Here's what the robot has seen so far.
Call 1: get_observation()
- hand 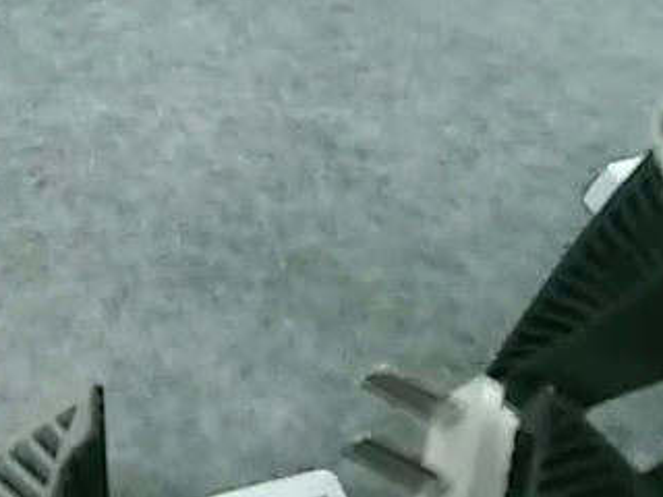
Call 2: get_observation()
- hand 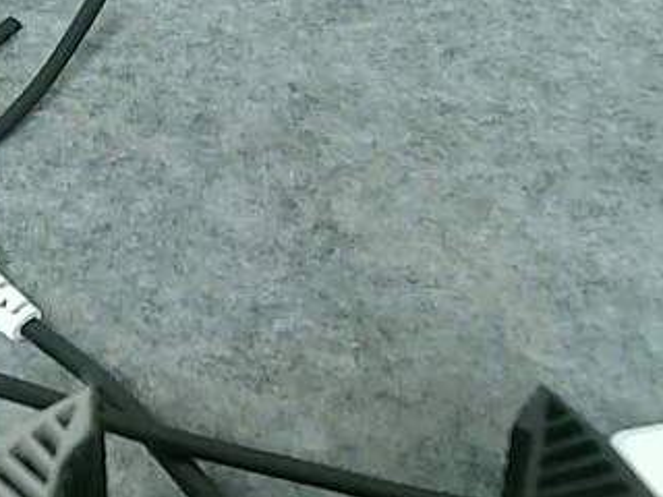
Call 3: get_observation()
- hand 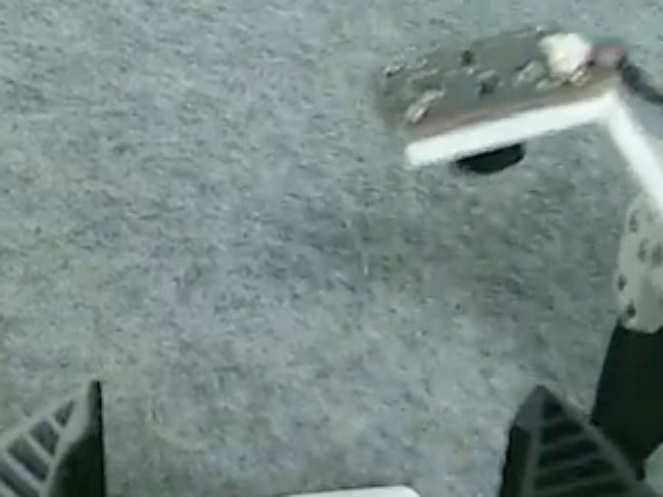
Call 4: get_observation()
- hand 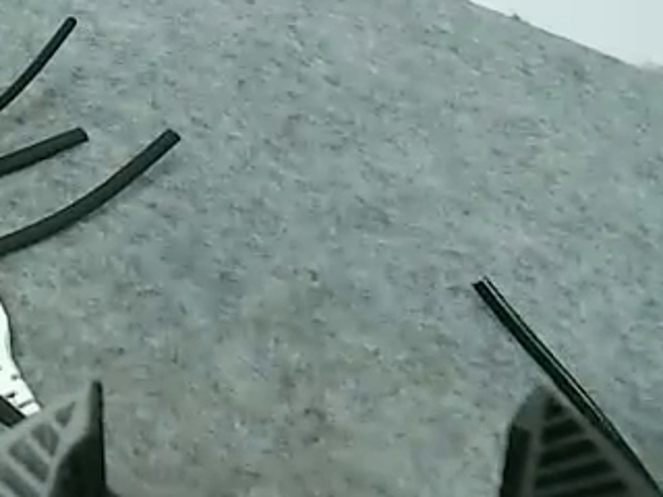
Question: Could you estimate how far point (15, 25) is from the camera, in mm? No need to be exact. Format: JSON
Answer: {"estimate_mm": 254}

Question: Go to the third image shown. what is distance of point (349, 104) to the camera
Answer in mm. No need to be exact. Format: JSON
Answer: {"estimate_mm": 349}

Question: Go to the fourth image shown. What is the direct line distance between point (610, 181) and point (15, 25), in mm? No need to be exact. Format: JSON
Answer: {"estimate_mm": 197}

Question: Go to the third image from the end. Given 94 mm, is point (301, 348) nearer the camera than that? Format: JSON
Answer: {"estimate": false}

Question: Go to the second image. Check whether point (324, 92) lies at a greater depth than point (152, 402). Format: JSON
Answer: {"estimate": true}

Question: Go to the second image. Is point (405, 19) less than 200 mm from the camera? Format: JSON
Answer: {"estimate": false}

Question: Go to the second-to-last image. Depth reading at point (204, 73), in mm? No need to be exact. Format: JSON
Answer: {"estimate_mm": 330}

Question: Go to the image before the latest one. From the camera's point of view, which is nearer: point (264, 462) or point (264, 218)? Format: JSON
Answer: {"estimate": "point (264, 462)"}

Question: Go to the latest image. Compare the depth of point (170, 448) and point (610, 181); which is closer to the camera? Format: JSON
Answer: {"estimate": "point (170, 448)"}

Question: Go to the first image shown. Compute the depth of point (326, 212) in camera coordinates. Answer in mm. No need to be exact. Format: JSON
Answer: {"estimate_mm": 332}

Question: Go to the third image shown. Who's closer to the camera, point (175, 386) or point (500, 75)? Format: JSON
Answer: {"estimate": "point (500, 75)"}

